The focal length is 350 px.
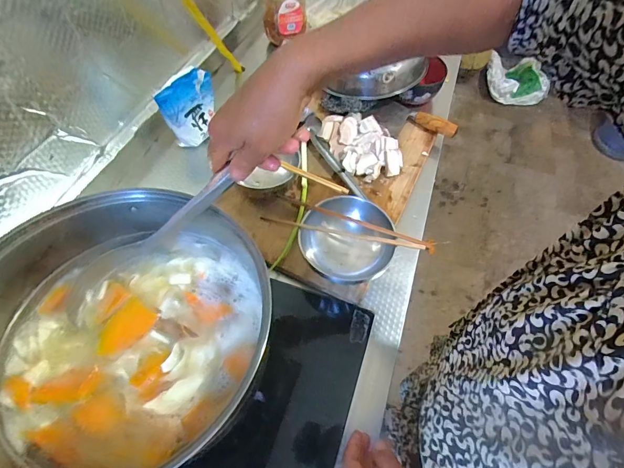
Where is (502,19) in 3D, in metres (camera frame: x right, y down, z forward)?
(0.152, -0.170, 0.265)

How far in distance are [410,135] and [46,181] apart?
669mm

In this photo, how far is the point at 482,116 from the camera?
2046 mm

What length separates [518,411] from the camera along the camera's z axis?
234 mm

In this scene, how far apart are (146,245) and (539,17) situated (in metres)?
0.468

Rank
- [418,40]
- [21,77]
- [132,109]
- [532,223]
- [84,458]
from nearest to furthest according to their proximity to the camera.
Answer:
[418,40] < [84,458] < [21,77] < [132,109] < [532,223]

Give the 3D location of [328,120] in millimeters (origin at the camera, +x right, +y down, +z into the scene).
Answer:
(40, -244, 762)

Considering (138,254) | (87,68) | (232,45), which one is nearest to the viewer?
(138,254)

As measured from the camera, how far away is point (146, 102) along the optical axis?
2.419 feet

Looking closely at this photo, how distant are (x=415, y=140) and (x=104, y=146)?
1.997 feet

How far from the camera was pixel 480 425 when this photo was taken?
268mm

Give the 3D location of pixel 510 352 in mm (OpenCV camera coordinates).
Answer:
(151, 90, 253)

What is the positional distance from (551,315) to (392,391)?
1150mm

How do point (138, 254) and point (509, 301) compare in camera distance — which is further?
point (138, 254)

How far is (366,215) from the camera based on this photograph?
1.957 feet

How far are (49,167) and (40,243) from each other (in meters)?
0.245

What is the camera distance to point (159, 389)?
39.6 cm

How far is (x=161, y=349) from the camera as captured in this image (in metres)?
0.411

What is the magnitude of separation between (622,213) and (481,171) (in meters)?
1.809

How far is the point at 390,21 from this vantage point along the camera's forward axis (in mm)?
265

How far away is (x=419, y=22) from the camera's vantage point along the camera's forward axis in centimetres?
26.2

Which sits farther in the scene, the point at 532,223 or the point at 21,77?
the point at 532,223

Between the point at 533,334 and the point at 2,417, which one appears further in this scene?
the point at 2,417
